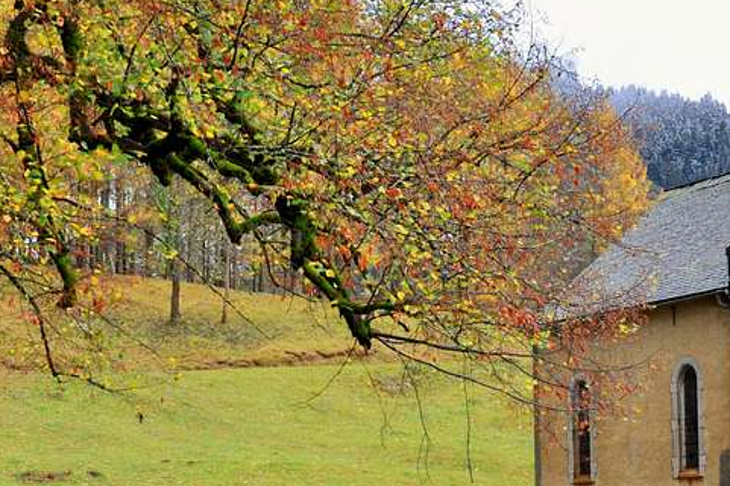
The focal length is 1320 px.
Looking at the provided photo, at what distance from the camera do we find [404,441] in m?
44.9

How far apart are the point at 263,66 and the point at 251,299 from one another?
178 feet

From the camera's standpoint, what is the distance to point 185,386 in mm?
48312

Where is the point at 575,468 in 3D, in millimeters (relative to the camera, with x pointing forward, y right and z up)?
(29916, 4841, -5166)

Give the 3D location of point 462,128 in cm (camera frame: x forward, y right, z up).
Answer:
(1473, 108, 126)

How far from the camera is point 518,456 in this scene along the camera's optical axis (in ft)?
149

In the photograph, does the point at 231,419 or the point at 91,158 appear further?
the point at 231,419

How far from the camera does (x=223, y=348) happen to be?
56300mm

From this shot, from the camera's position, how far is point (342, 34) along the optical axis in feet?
48.7

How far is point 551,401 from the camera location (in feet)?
97.3

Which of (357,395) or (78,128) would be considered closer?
(78,128)

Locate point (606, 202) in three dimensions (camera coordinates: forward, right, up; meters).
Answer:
(30.32, 5.55, 0.92)

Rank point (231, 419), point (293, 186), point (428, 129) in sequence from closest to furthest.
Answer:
1. point (293, 186)
2. point (428, 129)
3. point (231, 419)

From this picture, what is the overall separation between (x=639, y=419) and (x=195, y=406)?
22088 mm

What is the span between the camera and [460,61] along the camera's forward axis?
15261 mm

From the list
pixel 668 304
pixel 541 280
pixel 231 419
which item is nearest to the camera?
pixel 541 280

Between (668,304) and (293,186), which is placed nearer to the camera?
(293,186)

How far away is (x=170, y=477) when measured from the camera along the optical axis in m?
35.2

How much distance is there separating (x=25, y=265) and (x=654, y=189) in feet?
178

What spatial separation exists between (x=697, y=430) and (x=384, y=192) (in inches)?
575

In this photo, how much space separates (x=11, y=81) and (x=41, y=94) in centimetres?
36

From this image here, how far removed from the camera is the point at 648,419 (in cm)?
2704

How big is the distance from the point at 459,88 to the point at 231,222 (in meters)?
4.85
